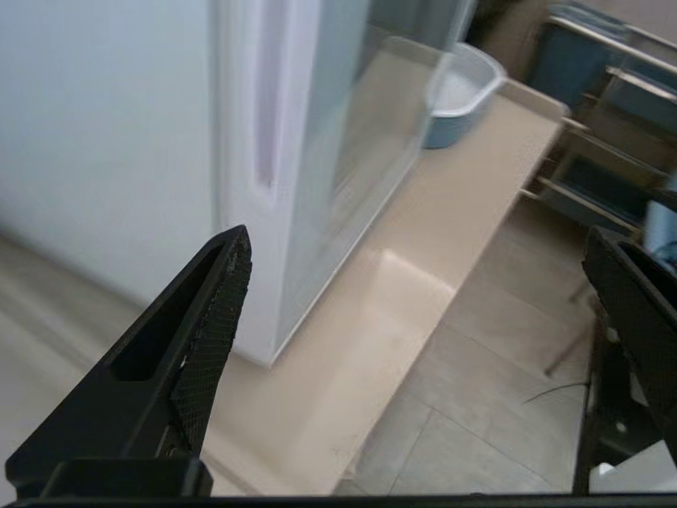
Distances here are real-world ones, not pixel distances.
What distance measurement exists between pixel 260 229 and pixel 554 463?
1536 millimetres

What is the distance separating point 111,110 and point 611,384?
624mm

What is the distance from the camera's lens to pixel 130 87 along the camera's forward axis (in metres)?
0.248

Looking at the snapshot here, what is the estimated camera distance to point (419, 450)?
4.589 feet

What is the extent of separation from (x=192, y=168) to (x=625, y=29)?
183.8 cm

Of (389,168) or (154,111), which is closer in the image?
(154,111)

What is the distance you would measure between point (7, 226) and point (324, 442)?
12.07 inches

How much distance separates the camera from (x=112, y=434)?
7.2cm

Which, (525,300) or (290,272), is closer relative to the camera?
(290,272)

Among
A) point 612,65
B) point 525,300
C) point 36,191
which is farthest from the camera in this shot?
point 525,300

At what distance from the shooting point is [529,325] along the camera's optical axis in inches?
71.47

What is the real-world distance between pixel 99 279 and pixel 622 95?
178.3cm

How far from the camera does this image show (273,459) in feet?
1.105

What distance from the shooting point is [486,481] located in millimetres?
1356

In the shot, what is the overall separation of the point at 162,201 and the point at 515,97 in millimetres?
789

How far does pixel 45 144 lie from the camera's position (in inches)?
12.08

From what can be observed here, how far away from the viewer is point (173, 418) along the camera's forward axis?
84 millimetres

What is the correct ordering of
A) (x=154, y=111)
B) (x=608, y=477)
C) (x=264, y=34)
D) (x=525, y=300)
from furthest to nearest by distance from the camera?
1. (x=525, y=300)
2. (x=608, y=477)
3. (x=154, y=111)
4. (x=264, y=34)

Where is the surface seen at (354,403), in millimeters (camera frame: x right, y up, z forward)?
(14, -122, 378)

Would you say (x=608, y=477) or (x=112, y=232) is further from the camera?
(x=608, y=477)

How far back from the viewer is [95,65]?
25.0 cm

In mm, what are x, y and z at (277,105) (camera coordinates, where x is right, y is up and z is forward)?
(-27, 68, 217)

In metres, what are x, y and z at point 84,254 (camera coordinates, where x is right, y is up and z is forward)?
(-0.192, 0.000, 0.371)
